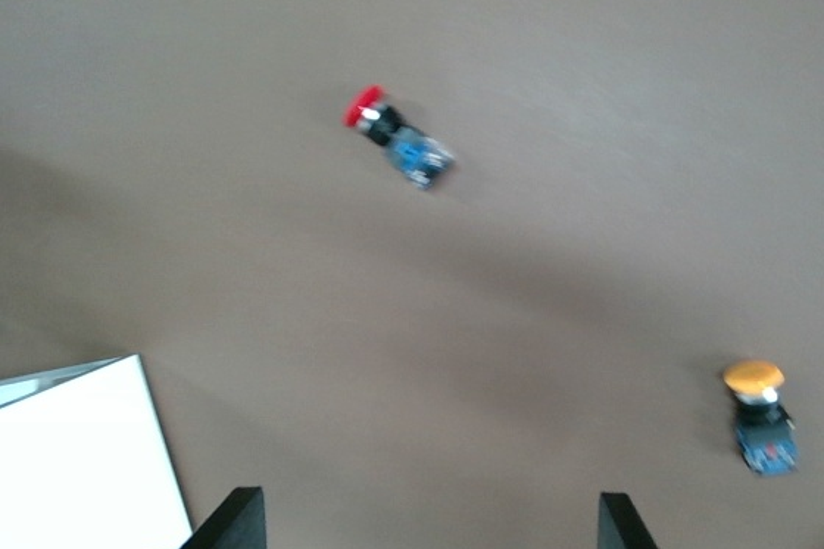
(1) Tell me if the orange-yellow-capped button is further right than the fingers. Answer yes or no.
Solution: yes
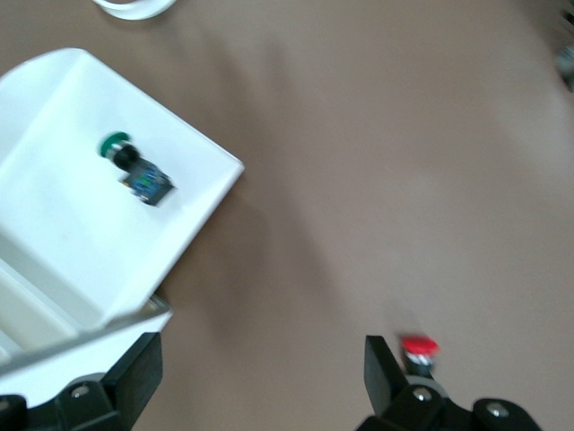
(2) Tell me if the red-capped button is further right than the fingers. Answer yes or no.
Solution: yes
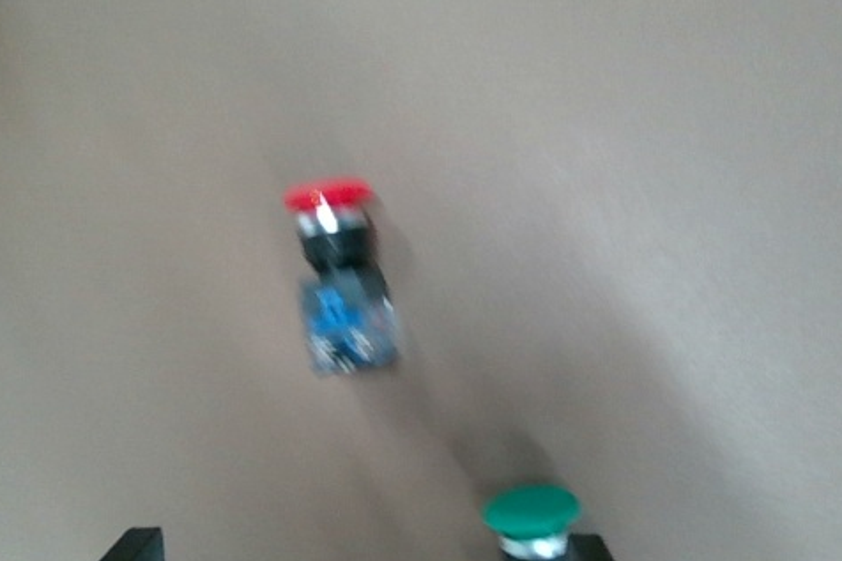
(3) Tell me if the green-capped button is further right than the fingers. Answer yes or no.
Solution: yes
